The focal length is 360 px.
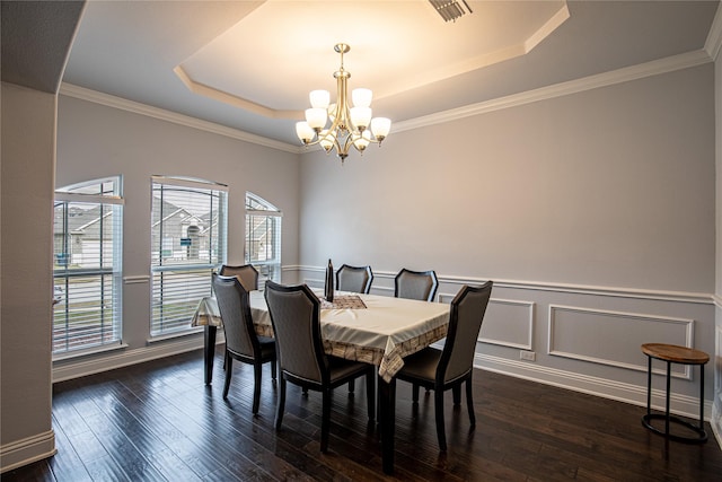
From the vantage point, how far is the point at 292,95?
3832 mm

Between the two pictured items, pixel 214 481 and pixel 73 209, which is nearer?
pixel 214 481

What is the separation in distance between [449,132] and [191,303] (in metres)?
3.67

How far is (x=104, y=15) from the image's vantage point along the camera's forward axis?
231 centimetres

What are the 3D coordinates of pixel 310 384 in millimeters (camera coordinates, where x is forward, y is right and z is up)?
(2328, -324, -926)

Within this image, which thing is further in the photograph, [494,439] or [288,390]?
[288,390]

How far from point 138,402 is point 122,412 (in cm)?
18

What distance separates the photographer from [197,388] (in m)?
3.19

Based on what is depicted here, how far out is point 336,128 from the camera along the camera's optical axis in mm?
2801

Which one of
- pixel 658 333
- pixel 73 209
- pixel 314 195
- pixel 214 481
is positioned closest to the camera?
pixel 214 481

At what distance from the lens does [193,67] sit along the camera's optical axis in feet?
10.5

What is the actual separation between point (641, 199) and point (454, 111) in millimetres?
1961

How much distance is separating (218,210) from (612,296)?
172 inches

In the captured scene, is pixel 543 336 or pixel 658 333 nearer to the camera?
pixel 658 333

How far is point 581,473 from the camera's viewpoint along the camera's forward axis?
2.08 meters

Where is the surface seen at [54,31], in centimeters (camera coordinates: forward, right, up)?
(159, -135, 93)

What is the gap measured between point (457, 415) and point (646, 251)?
2054 millimetres

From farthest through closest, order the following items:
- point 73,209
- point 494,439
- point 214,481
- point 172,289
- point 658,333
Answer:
1. point 172,289
2. point 73,209
3. point 658,333
4. point 494,439
5. point 214,481

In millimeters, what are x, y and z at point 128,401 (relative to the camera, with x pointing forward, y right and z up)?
(2932, -1896, -1304)

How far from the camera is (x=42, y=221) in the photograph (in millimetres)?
2186

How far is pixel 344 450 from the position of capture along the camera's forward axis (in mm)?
2277

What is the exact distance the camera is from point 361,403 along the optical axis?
9.62ft

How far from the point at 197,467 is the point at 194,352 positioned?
93.5 inches
